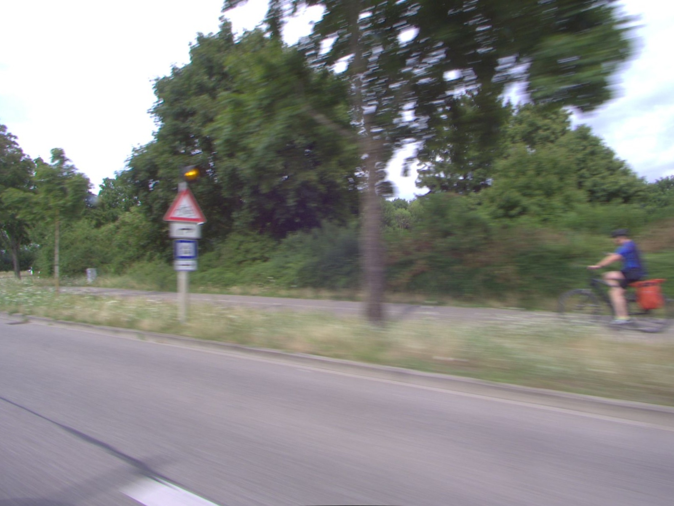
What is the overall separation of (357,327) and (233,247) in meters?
12.4

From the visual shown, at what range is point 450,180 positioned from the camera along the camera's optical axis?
1439 inches

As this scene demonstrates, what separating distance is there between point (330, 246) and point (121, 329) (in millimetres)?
8192

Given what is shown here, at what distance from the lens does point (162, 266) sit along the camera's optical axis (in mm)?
24634

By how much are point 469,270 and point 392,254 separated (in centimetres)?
307

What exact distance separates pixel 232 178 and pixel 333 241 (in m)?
4.82

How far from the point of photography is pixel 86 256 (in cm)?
3038

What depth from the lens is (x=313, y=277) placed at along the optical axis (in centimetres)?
1551

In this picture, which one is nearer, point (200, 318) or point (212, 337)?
point (212, 337)

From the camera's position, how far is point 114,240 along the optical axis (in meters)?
27.5

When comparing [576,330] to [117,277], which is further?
[117,277]

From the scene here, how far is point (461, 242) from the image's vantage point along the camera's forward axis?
13329 millimetres

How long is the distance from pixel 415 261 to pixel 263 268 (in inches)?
257

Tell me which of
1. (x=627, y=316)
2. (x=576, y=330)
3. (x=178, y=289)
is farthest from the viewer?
(x=178, y=289)

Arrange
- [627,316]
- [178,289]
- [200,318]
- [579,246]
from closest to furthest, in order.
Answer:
1. [627,316]
2. [200,318]
3. [579,246]
4. [178,289]

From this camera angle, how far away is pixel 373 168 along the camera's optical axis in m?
7.85

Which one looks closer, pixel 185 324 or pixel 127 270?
pixel 185 324

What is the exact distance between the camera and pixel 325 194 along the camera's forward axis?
17877mm

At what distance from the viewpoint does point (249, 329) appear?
306 inches

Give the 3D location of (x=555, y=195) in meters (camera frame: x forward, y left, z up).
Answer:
(23.11, -12.38, 3.14)

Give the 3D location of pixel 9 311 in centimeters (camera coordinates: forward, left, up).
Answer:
(1314, 1013, -175)

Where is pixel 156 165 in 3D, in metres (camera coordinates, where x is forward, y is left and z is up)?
(18.75, 8.01, 3.76)

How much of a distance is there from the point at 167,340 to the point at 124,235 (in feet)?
74.0
